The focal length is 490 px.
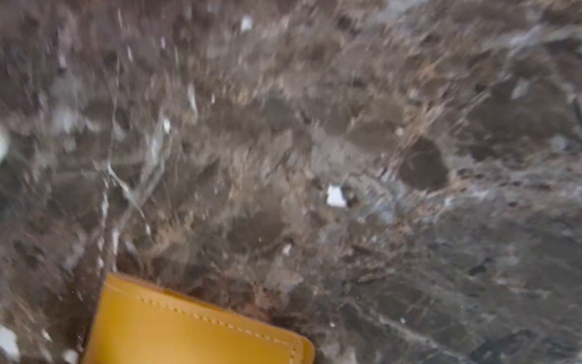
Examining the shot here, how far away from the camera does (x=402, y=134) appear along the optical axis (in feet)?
0.615

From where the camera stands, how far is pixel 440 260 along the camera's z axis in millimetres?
182

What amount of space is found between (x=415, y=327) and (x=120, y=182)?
11.7 centimetres

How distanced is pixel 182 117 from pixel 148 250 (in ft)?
0.160

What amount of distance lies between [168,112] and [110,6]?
0.153 ft

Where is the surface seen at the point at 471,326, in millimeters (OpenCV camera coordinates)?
(58, 47, 180)

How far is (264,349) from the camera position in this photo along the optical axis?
161 mm

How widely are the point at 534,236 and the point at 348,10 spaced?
0.312 feet

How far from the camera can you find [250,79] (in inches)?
7.40

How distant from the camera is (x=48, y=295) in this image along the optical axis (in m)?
0.173

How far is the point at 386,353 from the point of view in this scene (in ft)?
0.581

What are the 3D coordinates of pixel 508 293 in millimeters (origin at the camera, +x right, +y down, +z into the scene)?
(69, 36, 182)

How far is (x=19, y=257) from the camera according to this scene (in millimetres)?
174

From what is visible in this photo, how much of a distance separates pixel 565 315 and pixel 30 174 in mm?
196

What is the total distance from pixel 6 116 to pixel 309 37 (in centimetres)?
12.2

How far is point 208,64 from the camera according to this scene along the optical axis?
0.188 m

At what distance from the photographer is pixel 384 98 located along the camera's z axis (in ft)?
0.620

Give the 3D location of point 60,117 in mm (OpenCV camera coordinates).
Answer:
(-92, -25, 183)
